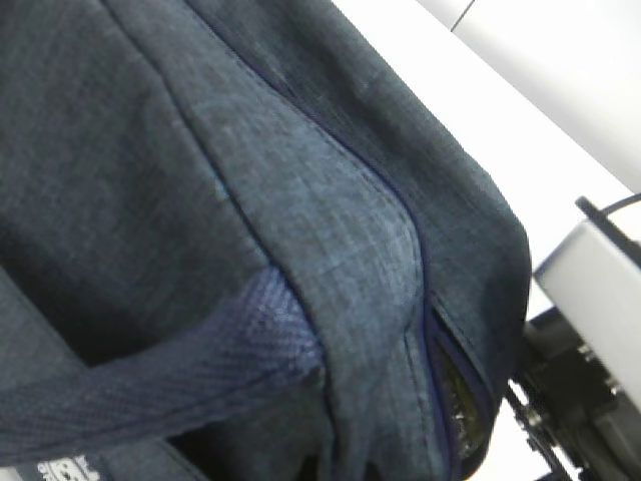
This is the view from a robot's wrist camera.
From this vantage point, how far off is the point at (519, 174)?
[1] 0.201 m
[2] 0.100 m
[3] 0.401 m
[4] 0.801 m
3
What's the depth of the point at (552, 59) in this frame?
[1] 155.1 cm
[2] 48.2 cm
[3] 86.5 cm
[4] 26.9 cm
2
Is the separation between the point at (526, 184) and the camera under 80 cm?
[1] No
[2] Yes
2
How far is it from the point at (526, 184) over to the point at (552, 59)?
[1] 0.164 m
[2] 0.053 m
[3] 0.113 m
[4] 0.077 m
1
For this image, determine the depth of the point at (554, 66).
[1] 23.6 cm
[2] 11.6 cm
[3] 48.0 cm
3
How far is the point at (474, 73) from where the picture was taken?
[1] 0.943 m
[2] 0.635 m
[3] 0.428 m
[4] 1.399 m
3
